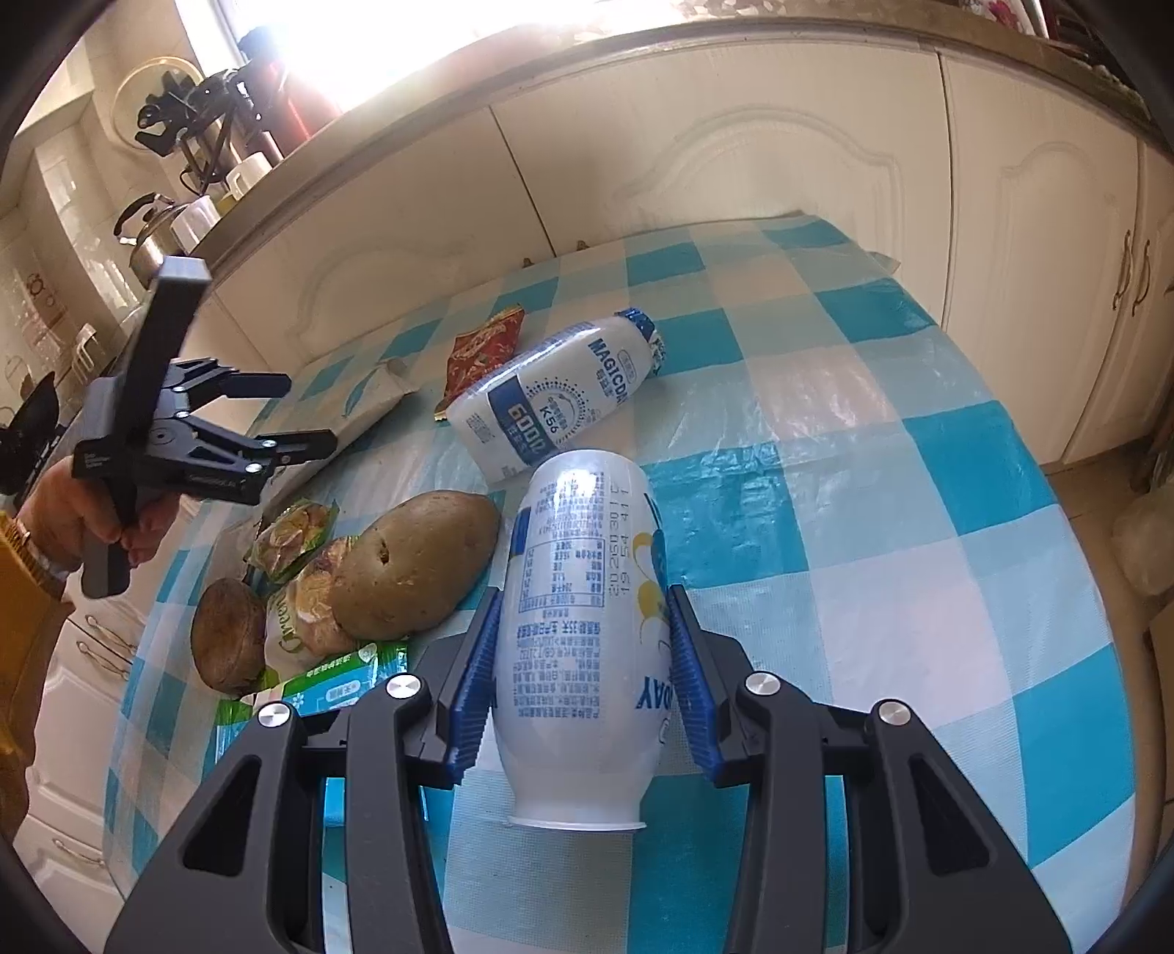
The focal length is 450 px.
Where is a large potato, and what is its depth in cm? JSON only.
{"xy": [413, 564], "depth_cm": 15.2}
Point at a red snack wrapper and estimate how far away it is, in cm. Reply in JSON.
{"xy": [483, 349], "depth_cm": 25.1}
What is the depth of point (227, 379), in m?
0.232
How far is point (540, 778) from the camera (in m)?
0.077
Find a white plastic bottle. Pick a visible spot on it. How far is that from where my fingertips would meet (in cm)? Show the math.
Where the fingertips would meet: pixel (593, 611), depth ≈ 12.9 cm
White plastic bottle: pixel (569, 382), depth ≈ 17.3 cm
Forward = object depth − fingertip depth = 17.3 − 12.9 = 4.4 cm
Right of the fingertips ≈ -0.9 cm
Down from the fingertips ≈ -7.7 cm
Total distance = √(forward² + right² + down²) = √(4.4² + (-0.9)² + (-7.7)²) = 8.9 cm
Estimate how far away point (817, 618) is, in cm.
11.6
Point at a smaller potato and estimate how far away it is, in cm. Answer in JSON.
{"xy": [230, 614], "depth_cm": 17.2}
